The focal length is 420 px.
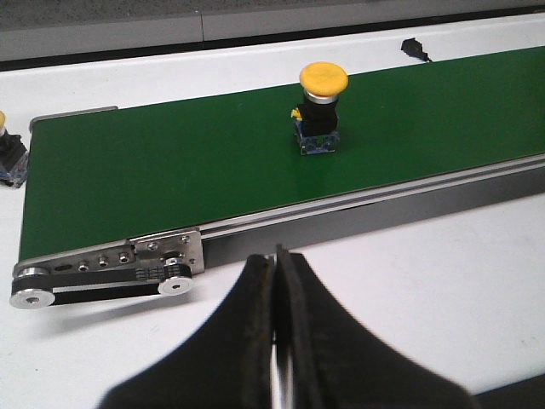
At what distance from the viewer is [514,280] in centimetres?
38.9

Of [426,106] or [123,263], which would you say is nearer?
[123,263]

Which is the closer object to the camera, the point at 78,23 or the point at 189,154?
the point at 189,154

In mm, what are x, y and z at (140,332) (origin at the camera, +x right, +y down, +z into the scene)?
(-108, 118, 344)

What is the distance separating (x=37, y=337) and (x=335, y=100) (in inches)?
11.99

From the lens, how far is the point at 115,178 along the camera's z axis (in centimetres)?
35.5

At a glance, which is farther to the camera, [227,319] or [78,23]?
[78,23]

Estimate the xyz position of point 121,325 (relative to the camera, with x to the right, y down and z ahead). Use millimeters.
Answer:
(-125, 114, 347)

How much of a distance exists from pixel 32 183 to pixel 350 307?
28.6 centimetres

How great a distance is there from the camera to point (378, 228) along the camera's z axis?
41.9 cm

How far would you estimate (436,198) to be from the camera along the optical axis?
0.445 metres

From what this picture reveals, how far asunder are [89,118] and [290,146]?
19.1 cm

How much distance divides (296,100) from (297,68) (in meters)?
0.171

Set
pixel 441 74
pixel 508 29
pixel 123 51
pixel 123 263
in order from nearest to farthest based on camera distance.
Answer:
pixel 123 263, pixel 441 74, pixel 123 51, pixel 508 29

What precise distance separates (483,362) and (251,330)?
1.116 feet

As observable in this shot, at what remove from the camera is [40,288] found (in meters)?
0.289

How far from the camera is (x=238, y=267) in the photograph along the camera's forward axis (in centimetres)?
38.6

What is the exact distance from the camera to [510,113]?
1.422 ft

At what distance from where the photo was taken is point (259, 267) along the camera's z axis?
10.1 cm

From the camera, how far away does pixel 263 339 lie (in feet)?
0.233

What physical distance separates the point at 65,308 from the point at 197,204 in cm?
14.2

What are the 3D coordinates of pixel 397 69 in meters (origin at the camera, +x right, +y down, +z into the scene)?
(0.137, -0.130, 0.467)

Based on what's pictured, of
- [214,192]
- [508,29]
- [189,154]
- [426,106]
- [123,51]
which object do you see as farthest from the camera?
[508,29]
